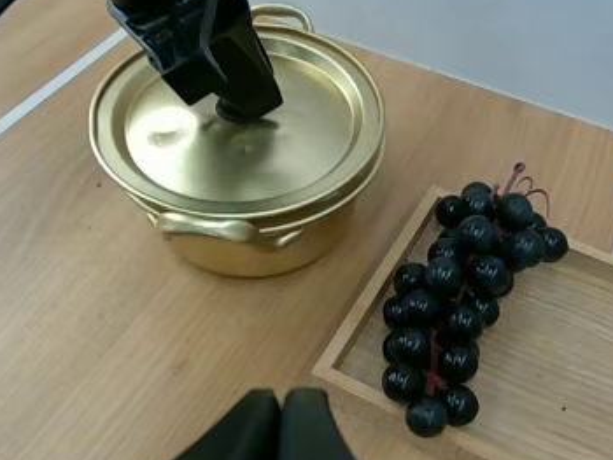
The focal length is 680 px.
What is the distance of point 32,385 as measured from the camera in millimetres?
390

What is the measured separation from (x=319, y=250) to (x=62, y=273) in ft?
0.53

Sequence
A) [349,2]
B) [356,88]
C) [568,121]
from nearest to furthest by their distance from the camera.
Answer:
[356,88] < [568,121] < [349,2]

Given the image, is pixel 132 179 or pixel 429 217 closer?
pixel 132 179

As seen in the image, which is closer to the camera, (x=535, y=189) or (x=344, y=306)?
(x=344, y=306)

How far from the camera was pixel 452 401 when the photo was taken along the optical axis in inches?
13.25

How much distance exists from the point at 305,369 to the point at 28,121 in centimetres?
30.7

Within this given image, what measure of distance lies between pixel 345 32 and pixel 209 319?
0.30 metres

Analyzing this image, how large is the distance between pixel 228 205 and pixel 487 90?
0.930ft

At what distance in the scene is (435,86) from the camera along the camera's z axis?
0.56 m

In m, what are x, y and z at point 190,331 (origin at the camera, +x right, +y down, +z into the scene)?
(-0.068, 0.060, 0.410)

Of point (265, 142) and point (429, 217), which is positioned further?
point (429, 217)

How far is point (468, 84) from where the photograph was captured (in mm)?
560

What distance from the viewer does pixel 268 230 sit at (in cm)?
36.8

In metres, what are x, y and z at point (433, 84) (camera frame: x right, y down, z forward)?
(0.106, -0.121, 0.561)

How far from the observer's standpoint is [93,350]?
1.324 ft

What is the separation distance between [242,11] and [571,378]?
0.867ft

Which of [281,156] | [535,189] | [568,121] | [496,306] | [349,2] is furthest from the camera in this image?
[349,2]

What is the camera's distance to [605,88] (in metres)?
0.50

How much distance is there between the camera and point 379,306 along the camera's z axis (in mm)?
404

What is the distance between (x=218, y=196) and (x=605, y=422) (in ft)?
0.80

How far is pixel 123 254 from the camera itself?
1.479 feet

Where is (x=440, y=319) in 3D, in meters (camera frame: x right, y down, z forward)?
(0.071, 0.047, 0.357)
